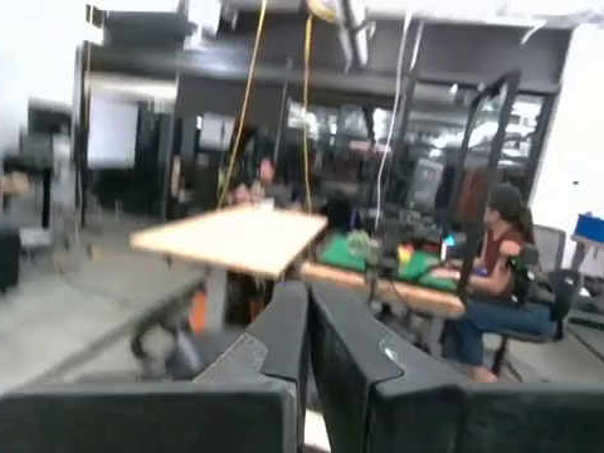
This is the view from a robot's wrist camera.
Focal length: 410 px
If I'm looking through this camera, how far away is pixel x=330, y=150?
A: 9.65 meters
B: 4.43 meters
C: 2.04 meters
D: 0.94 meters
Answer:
B: 4.43 meters
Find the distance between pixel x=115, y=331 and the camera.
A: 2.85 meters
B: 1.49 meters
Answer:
A: 2.85 meters
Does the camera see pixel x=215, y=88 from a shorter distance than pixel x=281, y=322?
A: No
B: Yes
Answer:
A: No
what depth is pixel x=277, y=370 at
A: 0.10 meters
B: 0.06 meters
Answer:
B: 0.06 meters
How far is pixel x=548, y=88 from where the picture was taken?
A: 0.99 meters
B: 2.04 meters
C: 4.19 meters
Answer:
C: 4.19 meters
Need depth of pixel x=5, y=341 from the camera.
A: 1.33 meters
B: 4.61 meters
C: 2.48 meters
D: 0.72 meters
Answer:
C: 2.48 meters
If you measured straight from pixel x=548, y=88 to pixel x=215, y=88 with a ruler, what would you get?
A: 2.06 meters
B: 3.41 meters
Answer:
B: 3.41 meters
